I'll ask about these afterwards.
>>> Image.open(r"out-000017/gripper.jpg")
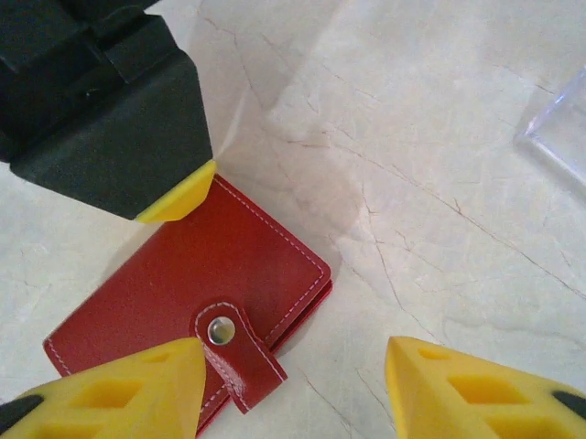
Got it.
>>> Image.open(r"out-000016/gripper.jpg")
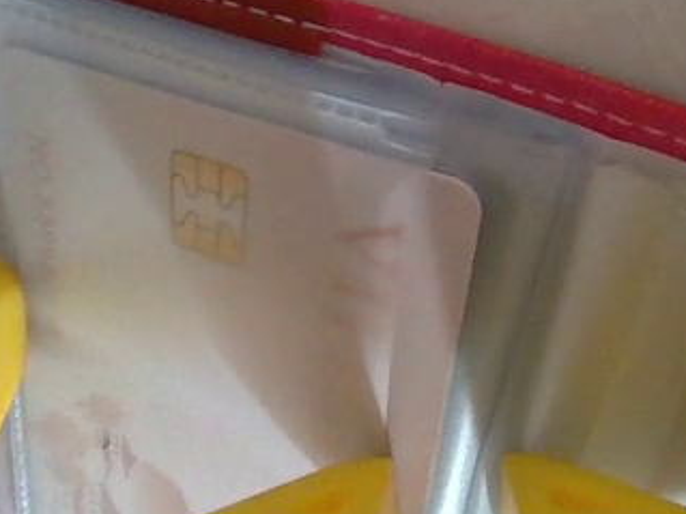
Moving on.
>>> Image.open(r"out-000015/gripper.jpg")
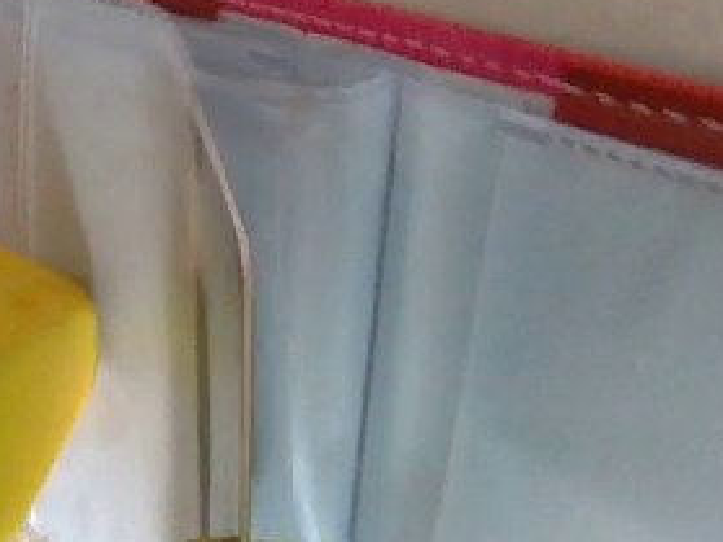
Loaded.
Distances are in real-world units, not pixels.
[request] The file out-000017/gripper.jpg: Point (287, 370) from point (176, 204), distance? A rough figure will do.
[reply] 8 centimeters.
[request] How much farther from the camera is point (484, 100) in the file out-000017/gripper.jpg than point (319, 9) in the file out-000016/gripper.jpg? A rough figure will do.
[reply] 10 centimeters.
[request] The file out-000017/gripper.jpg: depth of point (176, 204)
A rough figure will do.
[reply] 13 centimeters.
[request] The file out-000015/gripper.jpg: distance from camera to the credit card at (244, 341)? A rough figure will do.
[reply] 12 centimeters.
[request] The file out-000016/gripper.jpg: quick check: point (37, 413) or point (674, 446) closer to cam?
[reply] Point (674, 446).
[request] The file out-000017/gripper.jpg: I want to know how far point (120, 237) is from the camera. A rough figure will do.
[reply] 18 centimeters.
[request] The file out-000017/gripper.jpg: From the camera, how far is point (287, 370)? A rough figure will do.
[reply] 15 centimeters.
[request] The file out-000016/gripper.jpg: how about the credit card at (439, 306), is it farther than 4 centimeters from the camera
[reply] Yes.
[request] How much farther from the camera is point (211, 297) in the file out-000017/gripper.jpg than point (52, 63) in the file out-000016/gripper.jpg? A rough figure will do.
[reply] 6 centimeters.
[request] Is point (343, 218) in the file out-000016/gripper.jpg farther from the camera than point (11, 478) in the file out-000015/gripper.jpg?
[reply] No.
